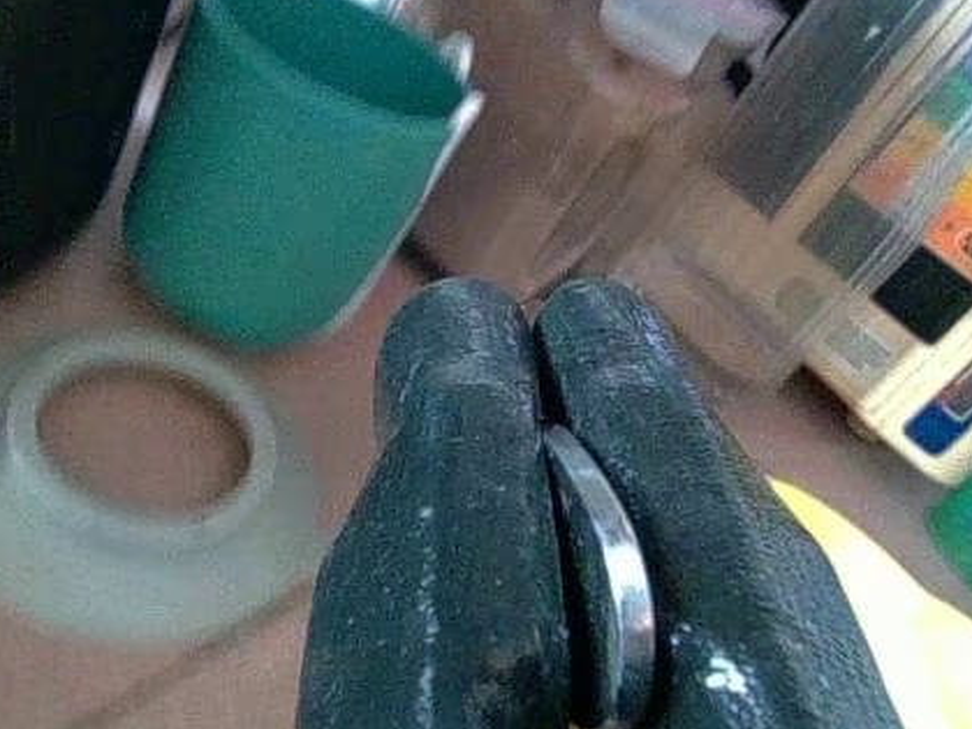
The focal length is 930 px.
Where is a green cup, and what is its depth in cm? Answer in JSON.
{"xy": [308, 128], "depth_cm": 22.8}
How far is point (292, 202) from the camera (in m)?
0.241
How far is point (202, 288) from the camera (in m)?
0.258
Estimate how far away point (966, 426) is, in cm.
38.9
